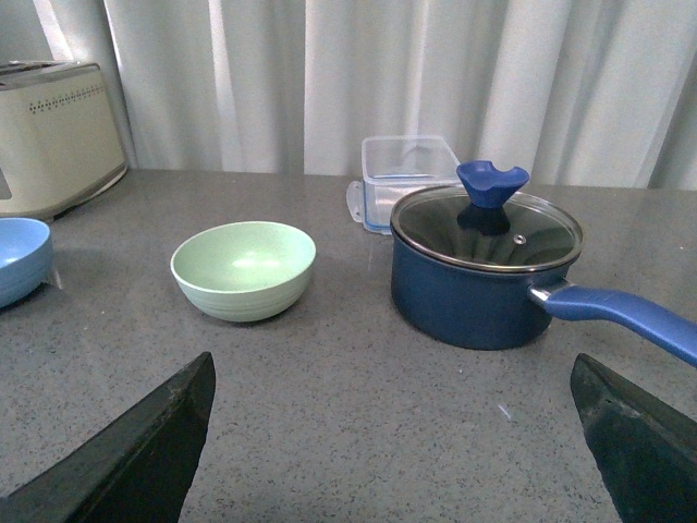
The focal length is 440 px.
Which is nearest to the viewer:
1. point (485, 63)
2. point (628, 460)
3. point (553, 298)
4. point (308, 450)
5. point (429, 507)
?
point (628, 460)

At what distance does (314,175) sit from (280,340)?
449 mm

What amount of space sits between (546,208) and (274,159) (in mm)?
508

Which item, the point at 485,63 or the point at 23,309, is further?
the point at 485,63

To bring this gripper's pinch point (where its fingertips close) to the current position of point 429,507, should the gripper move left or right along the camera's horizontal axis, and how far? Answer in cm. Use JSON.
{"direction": "right", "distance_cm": 4.1}

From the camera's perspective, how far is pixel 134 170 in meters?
0.808

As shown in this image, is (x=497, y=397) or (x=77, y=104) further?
(x=77, y=104)

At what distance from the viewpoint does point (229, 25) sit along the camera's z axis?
2.144ft

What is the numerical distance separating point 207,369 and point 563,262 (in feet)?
1.050

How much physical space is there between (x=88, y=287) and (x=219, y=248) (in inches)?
5.93

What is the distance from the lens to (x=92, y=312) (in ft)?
1.406

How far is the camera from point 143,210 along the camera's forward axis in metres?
0.643

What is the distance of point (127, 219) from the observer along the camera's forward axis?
616 mm

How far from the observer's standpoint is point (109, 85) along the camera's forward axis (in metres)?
0.716

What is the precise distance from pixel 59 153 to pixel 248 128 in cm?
28.5

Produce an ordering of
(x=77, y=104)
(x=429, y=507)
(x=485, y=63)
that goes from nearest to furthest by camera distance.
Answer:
(x=429, y=507)
(x=77, y=104)
(x=485, y=63)

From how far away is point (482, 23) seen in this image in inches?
25.63

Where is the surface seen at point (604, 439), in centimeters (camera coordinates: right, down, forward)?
(5.2, 3.5, 8.8)

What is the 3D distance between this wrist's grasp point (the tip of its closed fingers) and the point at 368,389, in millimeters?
255

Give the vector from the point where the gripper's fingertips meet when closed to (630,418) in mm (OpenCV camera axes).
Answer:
(45, 6, -19)

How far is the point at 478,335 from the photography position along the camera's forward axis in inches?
14.69

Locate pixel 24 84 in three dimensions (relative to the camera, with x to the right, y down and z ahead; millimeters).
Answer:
(-406, -228, 537)

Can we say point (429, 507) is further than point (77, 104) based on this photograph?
No

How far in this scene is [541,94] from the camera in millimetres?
675

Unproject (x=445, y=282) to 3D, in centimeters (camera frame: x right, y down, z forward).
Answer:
(7.9, 1.3, 35.6)

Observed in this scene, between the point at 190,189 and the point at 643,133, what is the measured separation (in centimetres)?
75.2

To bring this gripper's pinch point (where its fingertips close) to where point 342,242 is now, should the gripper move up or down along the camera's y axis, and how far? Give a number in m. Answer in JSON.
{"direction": "up", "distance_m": 0.054}
